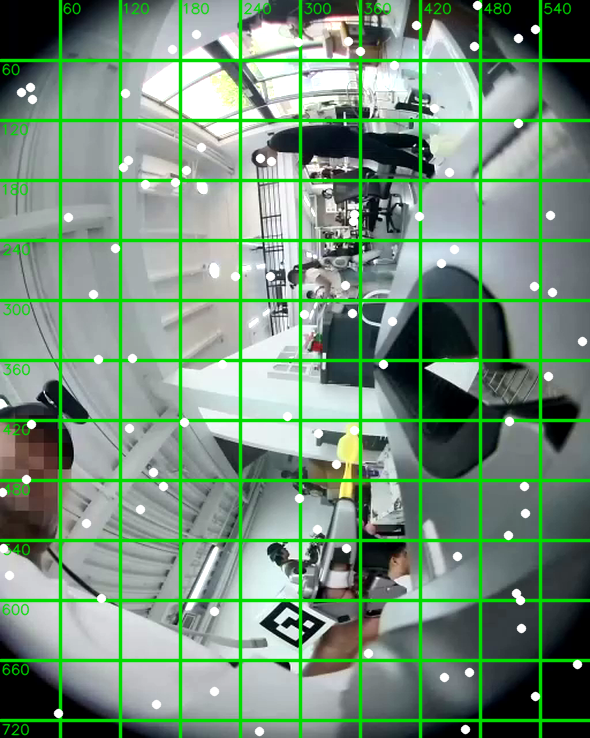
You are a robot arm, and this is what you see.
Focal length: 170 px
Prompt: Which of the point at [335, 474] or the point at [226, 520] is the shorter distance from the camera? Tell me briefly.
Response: The point at [335, 474].

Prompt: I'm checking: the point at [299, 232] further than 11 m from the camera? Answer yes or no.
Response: no

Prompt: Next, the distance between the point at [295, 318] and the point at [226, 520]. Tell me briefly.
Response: Roughly 6.19 m in a straight line.

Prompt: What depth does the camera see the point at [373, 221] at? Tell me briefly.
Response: Around 2.02 m.

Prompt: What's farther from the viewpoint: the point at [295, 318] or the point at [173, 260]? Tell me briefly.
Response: The more distant is the point at [295, 318].

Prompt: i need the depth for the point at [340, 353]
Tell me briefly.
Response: 1.12 m or so.

